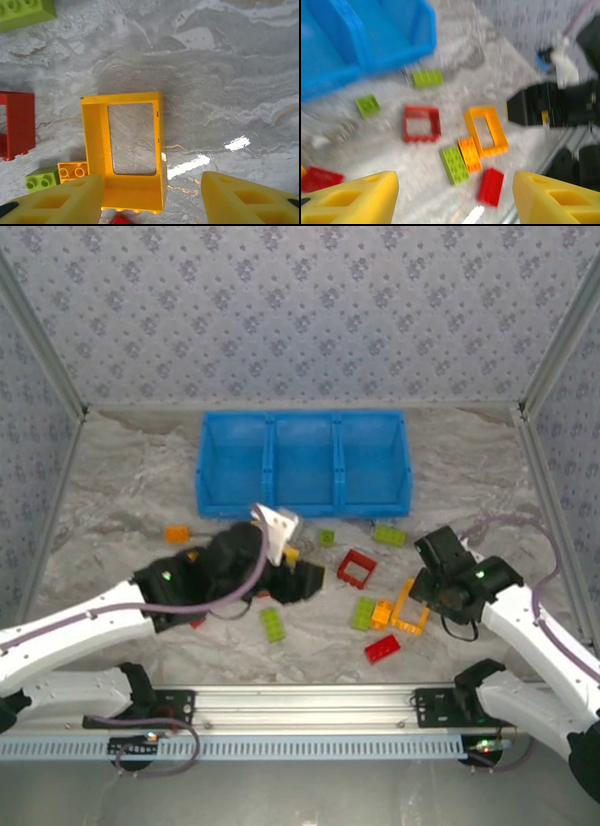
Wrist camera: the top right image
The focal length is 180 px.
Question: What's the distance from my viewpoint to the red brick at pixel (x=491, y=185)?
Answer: 33.0 cm

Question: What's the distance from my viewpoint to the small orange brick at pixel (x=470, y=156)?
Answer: 34.3 cm

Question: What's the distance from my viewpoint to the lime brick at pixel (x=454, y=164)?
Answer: 32.7 cm

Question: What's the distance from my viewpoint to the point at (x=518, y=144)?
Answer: 42.6 cm

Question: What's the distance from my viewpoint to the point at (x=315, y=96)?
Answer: 28.6 cm

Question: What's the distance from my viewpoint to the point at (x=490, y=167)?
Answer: 34.7 cm

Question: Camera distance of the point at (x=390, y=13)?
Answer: 43.7 cm

